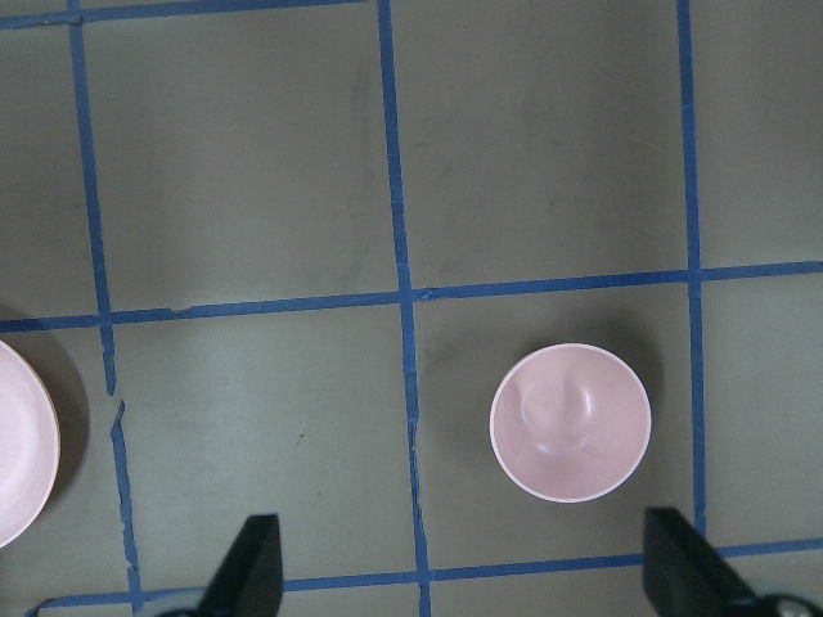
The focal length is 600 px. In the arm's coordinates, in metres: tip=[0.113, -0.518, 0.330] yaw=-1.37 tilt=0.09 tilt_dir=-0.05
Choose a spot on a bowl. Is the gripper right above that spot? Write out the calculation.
Bowl: at (570, 423)
Where the gripper would land: (424, 373)
Error right in the image ≈ 0.117 m
Error up in the image ≈ -0.043 m
Image right, in the arm's axes = (cos(yaw), sin(yaw)) = (cos(-1.37), sin(-1.37)) = (0.199, -0.980)
Image up, in the arm's axes = (-sin(yaw), cos(yaw)) = (0.980, 0.199)
Move = error right · image right + error up · image up = 0.117 · (0.199, -0.980) + (-0.043) · (0.980, 0.199) = (-0.019, -0.123) m
Target = tip + move = (0.113, -0.518) + (-0.019, -0.123) = (0.094, -0.641) m
Length of the move = √((-0.019)² + (-0.123)²) = 0.124 m
Lined up (within 0.02 m)? 0.124 ≥ 0.02, so no
